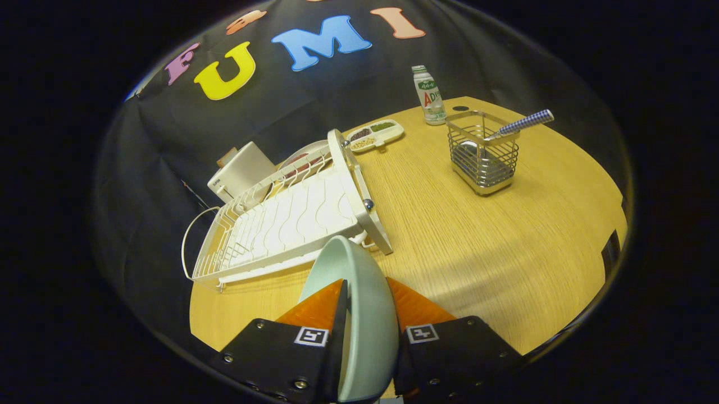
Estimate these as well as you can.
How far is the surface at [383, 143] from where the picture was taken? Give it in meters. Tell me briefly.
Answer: Somewhere near 0.425 meters.
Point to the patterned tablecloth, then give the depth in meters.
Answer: I can't spot any patterned tablecloth.
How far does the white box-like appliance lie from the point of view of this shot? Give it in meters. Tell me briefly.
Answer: Close to 0.422 meters.
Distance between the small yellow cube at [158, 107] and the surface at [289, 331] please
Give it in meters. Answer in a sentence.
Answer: The camera can't see the small yellow cube from here.
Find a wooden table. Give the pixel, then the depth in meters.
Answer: [477, 247], 0.185 meters
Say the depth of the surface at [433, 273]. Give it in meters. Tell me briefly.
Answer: About 0.185 meters.
